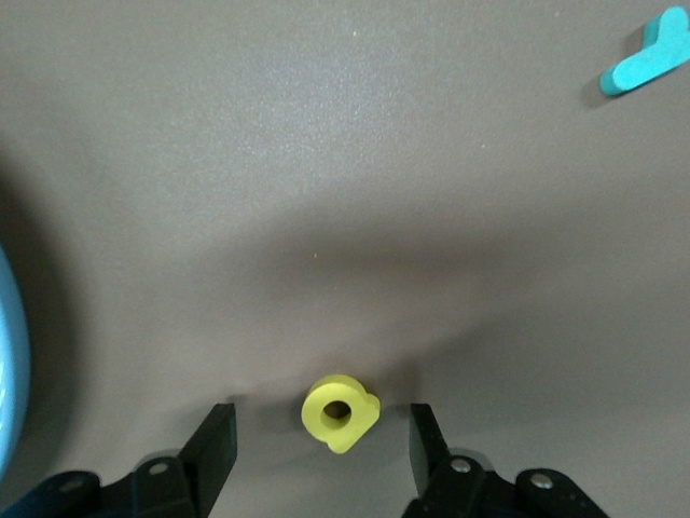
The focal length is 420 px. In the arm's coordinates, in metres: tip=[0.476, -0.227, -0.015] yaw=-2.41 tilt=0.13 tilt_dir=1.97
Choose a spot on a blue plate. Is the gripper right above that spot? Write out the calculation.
Blue plate: pixel (13, 324)
Where the gripper would land: (322, 421)
Offset right in the image: about -0.090 m
Offset up in the image: about 0.053 m
Image right, in the arm's axes = (cos(yaw), sin(yaw)) = (cos(-2.41), sin(-2.41)) = (-0.744, -0.668)
Image up, in the arm's axes = (-sin(yaw), cos(yaw)) = (0.668, -0.744)
Move = offset right * image right + offset up * image up = -0.090 * (-0.744, -0.668) + 0.053 * (0.668, -0.744) = (0.102, 0.021) m
Target = tip + move = (0.476, -0.227) + (0.102, 0.021) = (0.578, -0.206) m
Distance to move = sqrt(0.102^2 + 0.021^2) = 0.104 m
Lined up (within 0.02 m)? 0.104 >= 0.02, so no
